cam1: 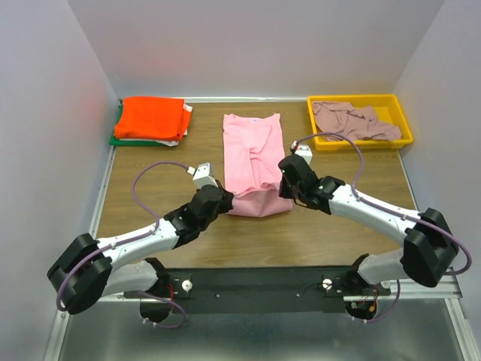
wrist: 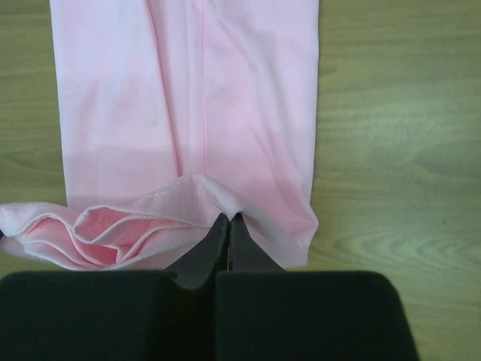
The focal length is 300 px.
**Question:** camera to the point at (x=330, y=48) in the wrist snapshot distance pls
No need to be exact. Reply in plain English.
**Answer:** It's about 9 inches away.

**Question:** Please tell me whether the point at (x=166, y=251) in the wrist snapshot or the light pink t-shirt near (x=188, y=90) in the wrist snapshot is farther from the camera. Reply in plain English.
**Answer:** The light pink t-shirt near (x=188, y=90) in the wrist snapshot is the more distant one.

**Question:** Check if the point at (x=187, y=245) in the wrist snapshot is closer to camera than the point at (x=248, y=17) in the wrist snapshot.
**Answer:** Yes

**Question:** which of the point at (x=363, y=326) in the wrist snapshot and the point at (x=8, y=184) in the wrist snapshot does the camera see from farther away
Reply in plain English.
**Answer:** My answer is the point at (x=8, y=184) in the wrist snapshot.

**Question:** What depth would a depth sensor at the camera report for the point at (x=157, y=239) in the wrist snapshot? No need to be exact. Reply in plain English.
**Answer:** That's 7 inches.

